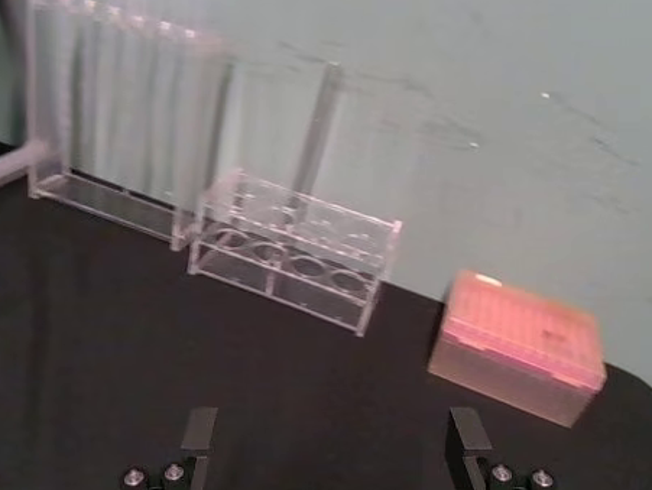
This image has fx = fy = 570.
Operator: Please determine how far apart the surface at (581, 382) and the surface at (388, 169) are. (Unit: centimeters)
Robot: 22.1 centimeters
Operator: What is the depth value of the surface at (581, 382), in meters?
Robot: 0.400 meters
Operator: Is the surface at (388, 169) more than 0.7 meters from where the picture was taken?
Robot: nope
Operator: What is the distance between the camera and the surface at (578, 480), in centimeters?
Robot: 38.3 centimeters
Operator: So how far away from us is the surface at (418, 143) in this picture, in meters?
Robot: 0.471 meters
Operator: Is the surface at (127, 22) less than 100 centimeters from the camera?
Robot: yep
